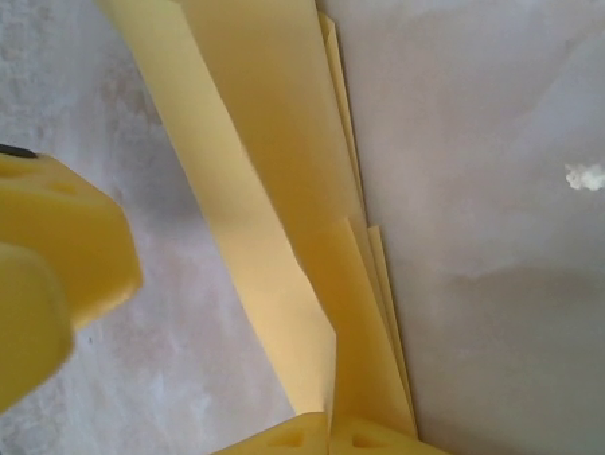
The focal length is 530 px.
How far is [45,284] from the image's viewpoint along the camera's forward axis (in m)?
0.064

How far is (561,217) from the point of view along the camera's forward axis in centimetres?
6.4

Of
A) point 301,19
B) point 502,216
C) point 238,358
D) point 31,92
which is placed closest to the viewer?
point 502,216

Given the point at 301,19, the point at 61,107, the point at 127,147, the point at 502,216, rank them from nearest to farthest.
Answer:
the point at 502,216, the point at 301,19, the point at 127,147, the point at 61,107

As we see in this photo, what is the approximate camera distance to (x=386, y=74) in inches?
3.35

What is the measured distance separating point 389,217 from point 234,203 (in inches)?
1.45

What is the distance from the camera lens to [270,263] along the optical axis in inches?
4.04

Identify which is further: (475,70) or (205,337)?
(205,337)

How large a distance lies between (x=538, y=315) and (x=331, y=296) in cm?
3.5

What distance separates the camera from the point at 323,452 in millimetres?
74

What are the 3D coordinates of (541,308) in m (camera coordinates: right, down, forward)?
(0.031, 0.010, 0.066)

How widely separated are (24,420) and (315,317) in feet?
1.022

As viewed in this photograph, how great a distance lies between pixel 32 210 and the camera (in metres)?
0.077

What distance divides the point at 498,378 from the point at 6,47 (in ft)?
1.087

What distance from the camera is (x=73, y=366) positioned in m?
0.236

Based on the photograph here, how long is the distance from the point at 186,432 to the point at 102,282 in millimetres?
88

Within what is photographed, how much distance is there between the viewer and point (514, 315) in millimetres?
69

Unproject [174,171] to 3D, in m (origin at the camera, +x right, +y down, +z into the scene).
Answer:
(-0.035, -0.015, 0.146)

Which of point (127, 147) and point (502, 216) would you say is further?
point (127, 147)

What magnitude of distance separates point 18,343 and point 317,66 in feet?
0.200

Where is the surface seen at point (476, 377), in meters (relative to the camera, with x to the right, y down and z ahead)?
(0.025, 0.021, 0.074)

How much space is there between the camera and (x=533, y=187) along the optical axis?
6.6cm
